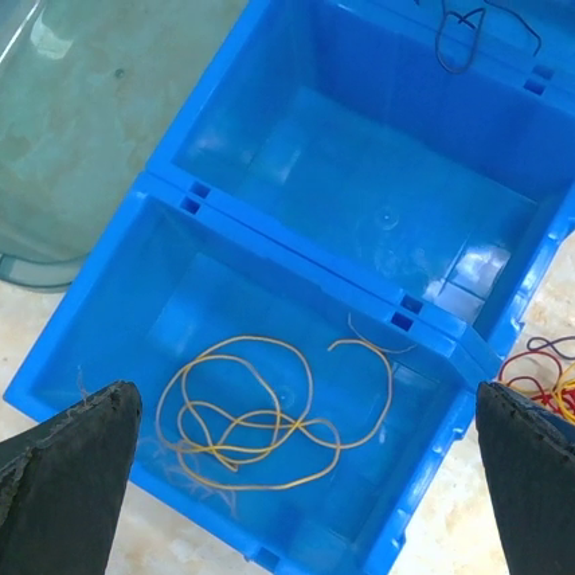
[request] Measure the width of the blue bin @ <187, 282> from the image.
A. 14.8 cm
B. 7.4 cm
[reply] A
[request] How far is the blue bin @ <187, 282> from me, looking through this camera?
A. 43.4 cm
B. 339.7 cm
C. 86.1 cm
D. 171.0 cm
[reply] A
[request] What would a ruler say the blue bin @ <187, 282> is, lengthwise?
A. 23.8 cm
B. 11.0 cm
C. 5.1 cm
D. 2.4 cm
[reply] A
